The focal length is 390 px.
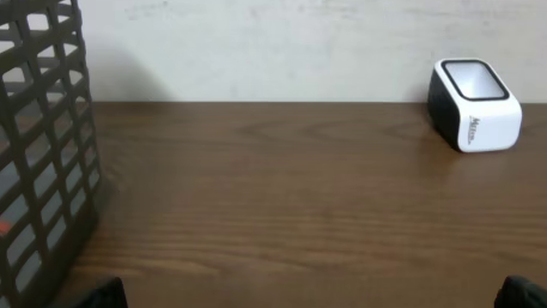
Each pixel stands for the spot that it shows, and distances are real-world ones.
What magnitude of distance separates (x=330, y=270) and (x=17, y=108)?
0.24 metres

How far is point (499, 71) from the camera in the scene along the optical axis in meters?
0.59

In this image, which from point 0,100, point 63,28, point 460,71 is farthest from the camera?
point 460,71

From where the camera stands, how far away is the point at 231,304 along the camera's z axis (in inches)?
11.60

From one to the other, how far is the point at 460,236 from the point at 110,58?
524 mm

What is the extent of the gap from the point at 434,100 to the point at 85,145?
0.43 meters

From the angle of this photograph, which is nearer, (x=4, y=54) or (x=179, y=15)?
(x=4, y=54)

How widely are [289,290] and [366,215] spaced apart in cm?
12.0

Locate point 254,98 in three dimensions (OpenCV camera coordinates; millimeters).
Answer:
(-28, -86, 619)

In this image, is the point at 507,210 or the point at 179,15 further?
the point at 179,15

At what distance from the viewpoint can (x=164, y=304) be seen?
0.30 m

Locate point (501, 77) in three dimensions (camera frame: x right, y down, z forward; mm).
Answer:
(368, -124, 593)

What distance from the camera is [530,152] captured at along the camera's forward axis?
0.48 metres

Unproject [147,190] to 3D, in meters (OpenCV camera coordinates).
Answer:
(-0.132, 0.038, 0.424)

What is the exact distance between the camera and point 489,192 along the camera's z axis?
0.41 m

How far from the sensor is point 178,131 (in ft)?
1.77

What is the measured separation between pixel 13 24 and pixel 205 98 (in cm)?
39.3

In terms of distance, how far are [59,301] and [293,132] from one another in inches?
12.88

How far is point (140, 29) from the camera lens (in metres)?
0.57

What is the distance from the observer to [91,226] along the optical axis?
0.36 meters

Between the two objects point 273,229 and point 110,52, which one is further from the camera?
point 110,52

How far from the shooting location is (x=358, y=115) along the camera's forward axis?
575 mm

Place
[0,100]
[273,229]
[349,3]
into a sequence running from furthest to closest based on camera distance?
[349,3] > [273,229] > [0,100]
